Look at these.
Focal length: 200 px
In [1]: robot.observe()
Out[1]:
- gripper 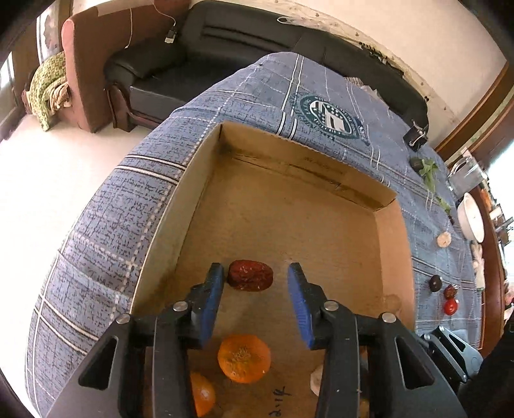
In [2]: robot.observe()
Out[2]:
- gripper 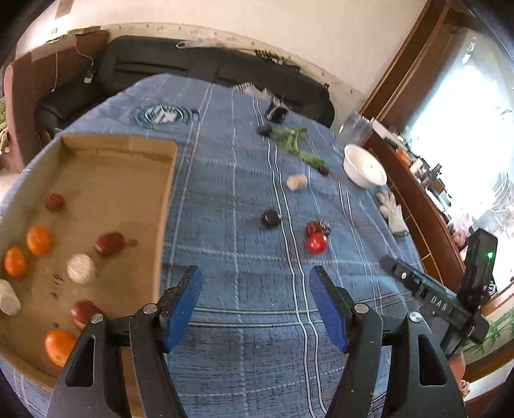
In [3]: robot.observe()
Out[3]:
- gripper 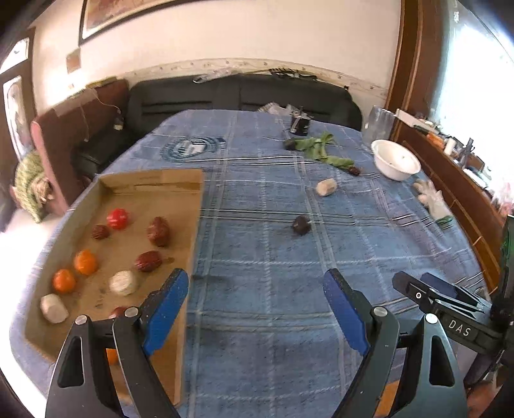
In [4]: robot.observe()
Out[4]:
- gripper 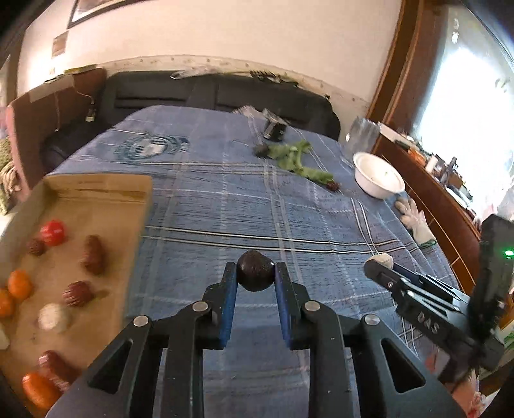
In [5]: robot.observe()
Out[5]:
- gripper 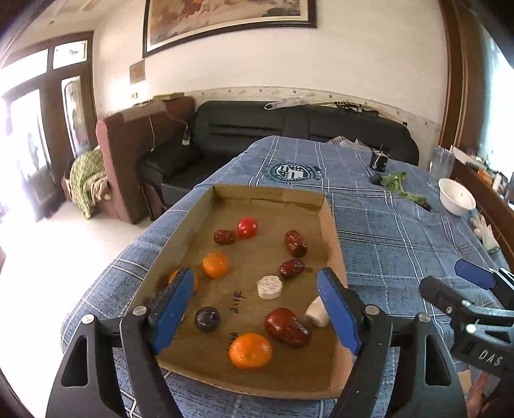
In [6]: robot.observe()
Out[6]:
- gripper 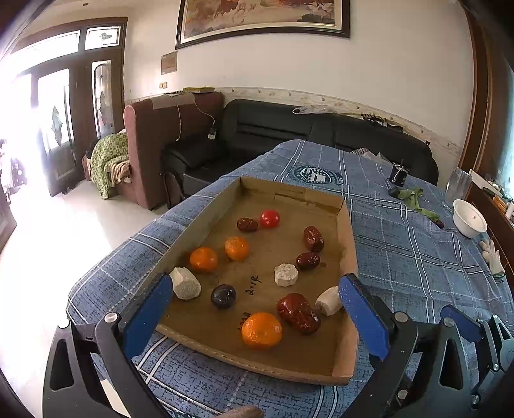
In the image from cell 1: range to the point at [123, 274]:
104 mm
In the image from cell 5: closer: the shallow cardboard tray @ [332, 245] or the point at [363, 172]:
the shallow cardboard tray @ [332, 245]
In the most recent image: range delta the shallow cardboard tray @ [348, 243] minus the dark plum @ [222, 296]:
70 mm
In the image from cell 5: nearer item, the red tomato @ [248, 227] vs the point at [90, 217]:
the red tomato @ [248, 227]
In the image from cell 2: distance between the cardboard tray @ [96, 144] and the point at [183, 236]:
197 mm
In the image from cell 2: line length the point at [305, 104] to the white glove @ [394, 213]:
1103 mm
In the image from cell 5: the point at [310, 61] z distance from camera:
1172 mm
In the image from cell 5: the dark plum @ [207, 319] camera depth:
165 mm
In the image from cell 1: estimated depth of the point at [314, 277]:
146 mm
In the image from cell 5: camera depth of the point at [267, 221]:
319 mm
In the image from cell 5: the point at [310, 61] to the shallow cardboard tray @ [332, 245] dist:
1609 mm
